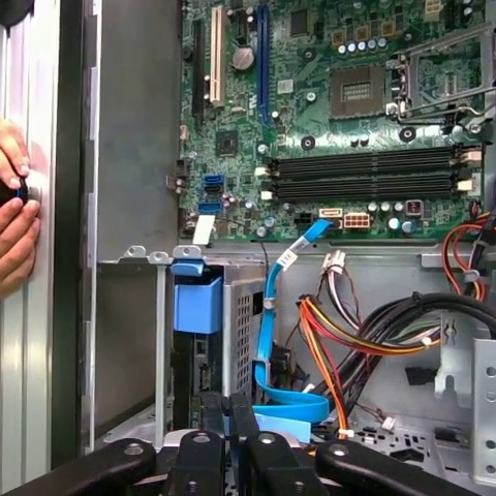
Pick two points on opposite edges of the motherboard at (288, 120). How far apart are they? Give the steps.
Actual span ≈ 23.8 cm
Opposite edges: (181, 120), (476, 120)
Span in pixels = 476 − 181 = 295 px
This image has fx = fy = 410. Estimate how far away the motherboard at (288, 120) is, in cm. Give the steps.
Depth = focal length × actual span ÷ span in pixels = 410 × 23.8 ÷ 295 = 33.1 cm
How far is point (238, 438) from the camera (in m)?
0.119
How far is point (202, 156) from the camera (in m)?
0.376
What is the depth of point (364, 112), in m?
0.319
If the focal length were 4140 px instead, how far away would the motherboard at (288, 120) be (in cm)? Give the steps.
Depth = focal length × actual span ÷ span in pixels = 4140 × 23.8 ÷ 295 = 334.0 cm
